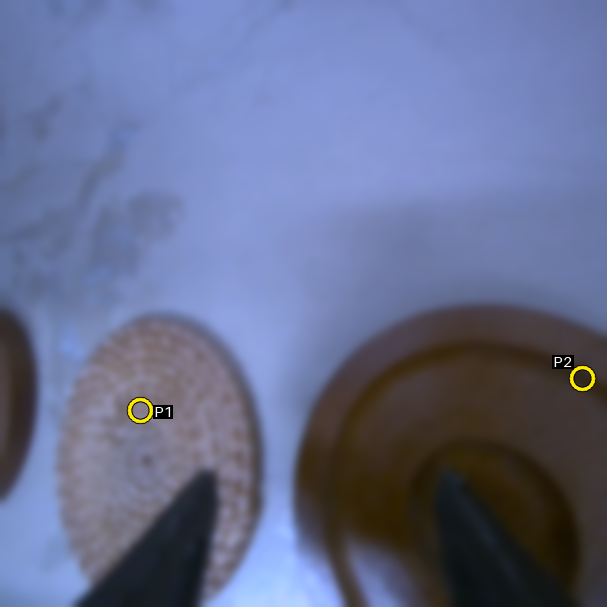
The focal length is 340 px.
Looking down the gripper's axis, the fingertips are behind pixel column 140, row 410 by 4.8cm.
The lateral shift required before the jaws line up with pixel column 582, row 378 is 6.5cm right.
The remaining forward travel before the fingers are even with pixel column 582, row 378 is 0.5cm.
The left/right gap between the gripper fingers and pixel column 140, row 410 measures 7.6cm left.
